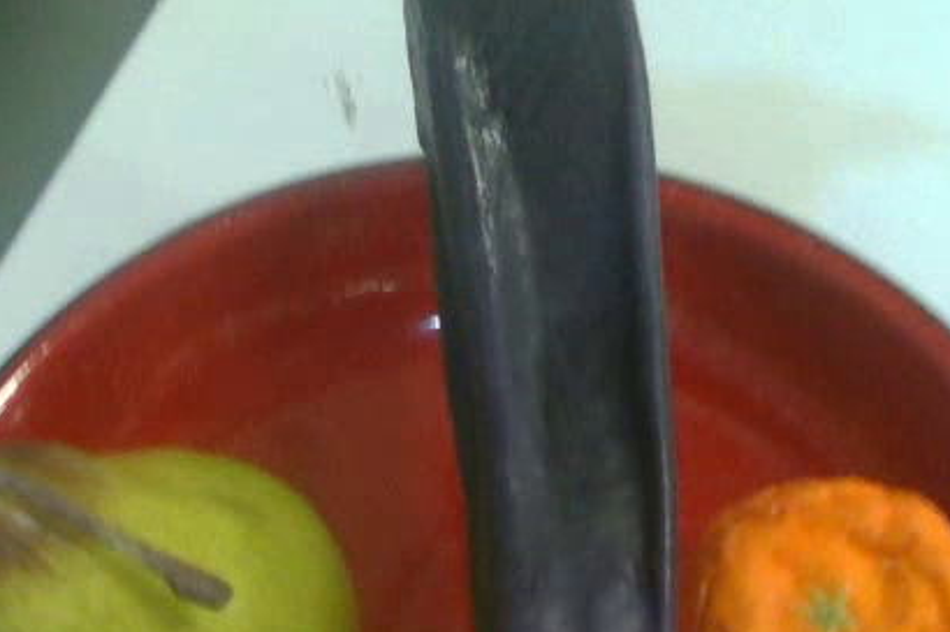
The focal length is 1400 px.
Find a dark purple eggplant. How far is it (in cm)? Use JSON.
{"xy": [524, 45], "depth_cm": 17.3}
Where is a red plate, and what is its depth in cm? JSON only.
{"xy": [267, 339], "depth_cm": 32.1}
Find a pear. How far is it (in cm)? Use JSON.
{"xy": [149, 607], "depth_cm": 22.8}
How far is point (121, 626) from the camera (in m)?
0.230
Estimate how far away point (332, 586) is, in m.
0.244
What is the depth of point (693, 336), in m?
0.312
